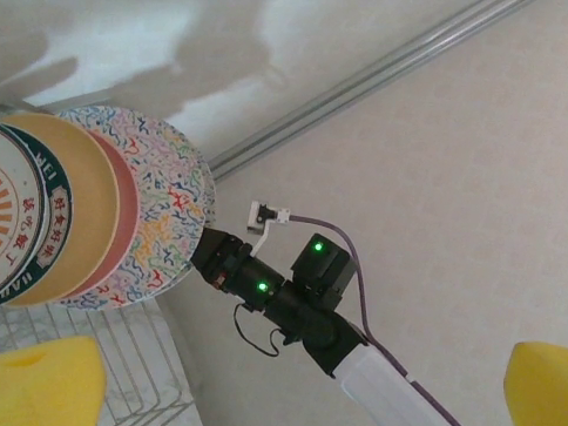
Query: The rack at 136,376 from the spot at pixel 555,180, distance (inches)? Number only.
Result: 27.3
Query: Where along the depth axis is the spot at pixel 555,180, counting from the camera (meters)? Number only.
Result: 0.689
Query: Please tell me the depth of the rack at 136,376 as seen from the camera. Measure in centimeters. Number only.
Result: 66.6
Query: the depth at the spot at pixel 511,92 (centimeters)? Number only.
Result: 73.4
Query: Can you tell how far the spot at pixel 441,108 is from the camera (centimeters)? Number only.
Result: 76.8
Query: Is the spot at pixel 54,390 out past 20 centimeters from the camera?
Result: No.
